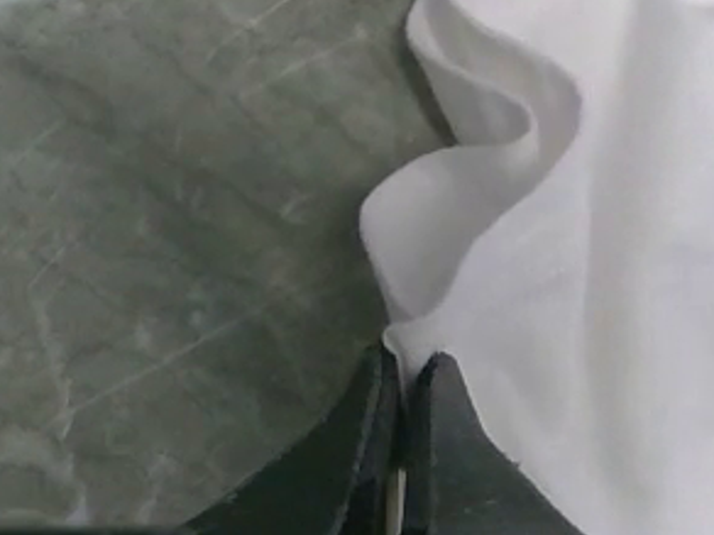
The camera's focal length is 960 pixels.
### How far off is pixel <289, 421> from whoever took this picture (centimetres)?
It's 18.6 cm away.

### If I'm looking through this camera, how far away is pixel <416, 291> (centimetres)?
About 17.4 cm.

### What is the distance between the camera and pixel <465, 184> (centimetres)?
Approximately 17.5 cm.

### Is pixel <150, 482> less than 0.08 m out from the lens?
no

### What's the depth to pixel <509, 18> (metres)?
Estimated at 0.167 m.

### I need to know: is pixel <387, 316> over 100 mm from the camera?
yes

